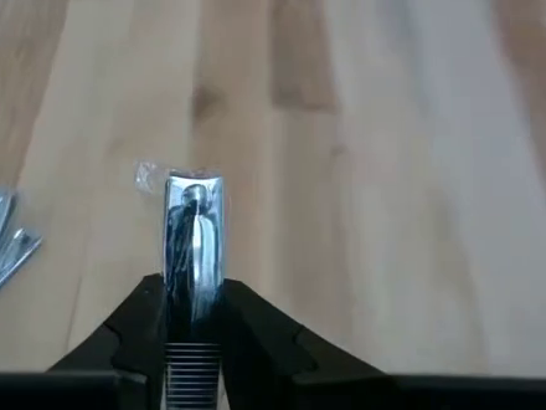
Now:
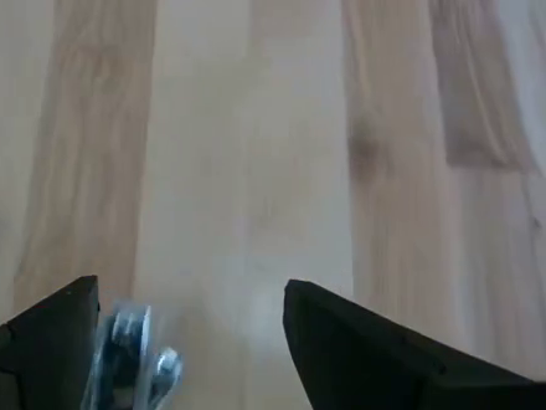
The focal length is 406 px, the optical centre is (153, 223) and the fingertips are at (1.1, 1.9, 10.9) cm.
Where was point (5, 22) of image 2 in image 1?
out of view
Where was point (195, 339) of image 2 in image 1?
[58, 222]
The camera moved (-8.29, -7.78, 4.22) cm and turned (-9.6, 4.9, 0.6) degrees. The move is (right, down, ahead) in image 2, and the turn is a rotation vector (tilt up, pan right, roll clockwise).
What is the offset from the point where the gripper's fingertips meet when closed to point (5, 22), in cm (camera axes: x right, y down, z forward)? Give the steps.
Match in image 1: out of view, so can't triangulate
Depth ~ 19.2 cm
Right of the camera = (x - centre x) * depth / focal length = (5 - 153) * 19.2 / 406 = -7.0 cm
Down from the camera = (y - centre y) * depth / focal length = (22 - 223) * 19.2 / 406 = -9.5 cm
From the fingertips = (right, down, depth) - fingertips = (-7.0, -9.5, 19.2) - (1.1, 1.9, 10.9) = (-8.1, -11.4, 8.3) cm
Is that point where the fingertips would close? no
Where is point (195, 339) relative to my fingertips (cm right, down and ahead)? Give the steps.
Match in image 1: (58, 222)
Lens distortion: small
Corrected for the turn = (58, 222) rotated by (9.6, -4.9, -0.6) degrees = (18, 154)
Disparity in y = 154 - 339 = -185 px
Pixels from centre = 154 - 223 = -69 px
Depth = (focal length * move down - pixels from centre * move ahead) / disparity = (406 * (-7.78) - (-69) * 4.22) / (-185) = (-3158.68 - (-291.18)) / (-185) = -2867.5 / (-185) = 15.5 cm
Right of the camera = (x - centre x) * depth / focal length = (195 - 153) * 15.5 / 406 = 1.6 cm
Down from the camera = (y - centre y) * depth / focal length = (339 - 223) * 15.5 / 406 = 4.4 cm
From the fingertips = (right, down, depth) - fingertips = (1.6, 4.4, 15.5) - (1.1, 1.9, 10.9) = (0.5, 2.5, 4.6) cm
Is that point where the fingertips would close? no
